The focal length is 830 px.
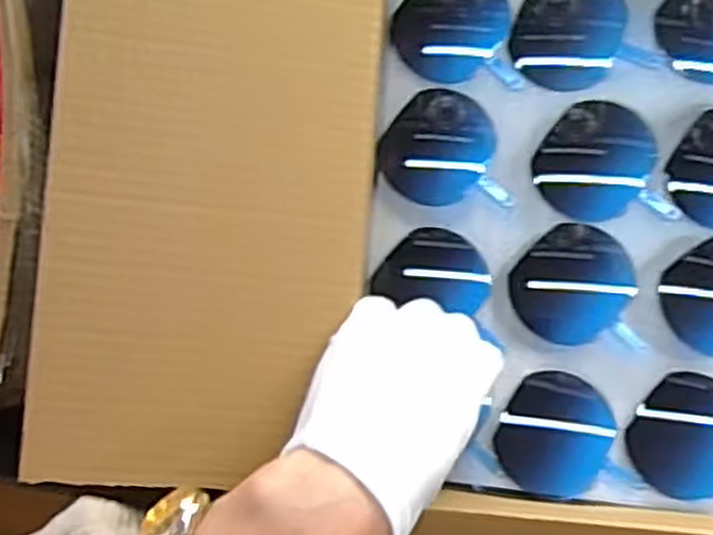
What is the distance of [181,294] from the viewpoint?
388 mm

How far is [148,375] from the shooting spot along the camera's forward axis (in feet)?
1.26

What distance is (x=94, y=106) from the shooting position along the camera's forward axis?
14.26 inches

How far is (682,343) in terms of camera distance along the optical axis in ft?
1.45

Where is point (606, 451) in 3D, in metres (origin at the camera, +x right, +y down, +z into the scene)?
(0.128, 0.095, 0.431)

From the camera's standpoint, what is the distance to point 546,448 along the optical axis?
16.89 inches

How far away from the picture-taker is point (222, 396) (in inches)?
15.45

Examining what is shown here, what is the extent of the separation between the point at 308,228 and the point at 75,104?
0.12m

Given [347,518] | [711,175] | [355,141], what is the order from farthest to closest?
[711,175], [355,141], [347,518]

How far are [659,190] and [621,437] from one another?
0.13m

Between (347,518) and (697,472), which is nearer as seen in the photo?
(347,518)

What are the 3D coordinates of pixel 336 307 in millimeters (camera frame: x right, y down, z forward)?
(-11, 19, 395)

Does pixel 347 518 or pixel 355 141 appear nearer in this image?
pixel 347 518

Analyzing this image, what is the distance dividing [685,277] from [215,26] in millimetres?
272

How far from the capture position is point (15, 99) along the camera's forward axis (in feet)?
1.38

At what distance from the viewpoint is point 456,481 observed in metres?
0.43

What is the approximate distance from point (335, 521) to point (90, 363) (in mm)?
137

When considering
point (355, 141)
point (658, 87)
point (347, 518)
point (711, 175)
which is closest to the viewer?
point (347, 518)

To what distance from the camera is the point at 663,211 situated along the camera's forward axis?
44.3cm

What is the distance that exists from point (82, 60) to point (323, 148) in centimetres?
11.6

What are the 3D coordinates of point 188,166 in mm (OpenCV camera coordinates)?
(-79, -46, 380)

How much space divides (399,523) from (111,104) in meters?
0.22

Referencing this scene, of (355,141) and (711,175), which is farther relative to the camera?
(711,175)
